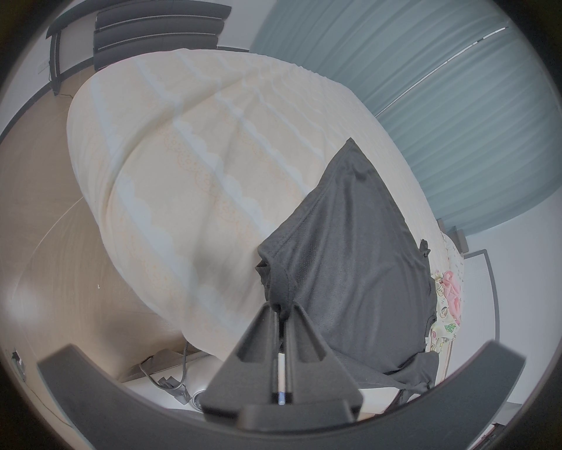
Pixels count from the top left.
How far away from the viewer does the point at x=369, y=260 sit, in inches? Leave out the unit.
7.7
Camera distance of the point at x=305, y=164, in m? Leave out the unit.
0.200
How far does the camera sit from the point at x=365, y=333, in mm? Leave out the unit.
151
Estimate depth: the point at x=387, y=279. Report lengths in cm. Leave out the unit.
21.1
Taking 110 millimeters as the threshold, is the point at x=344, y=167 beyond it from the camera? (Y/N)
Y.
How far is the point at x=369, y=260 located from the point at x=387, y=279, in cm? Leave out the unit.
6.5
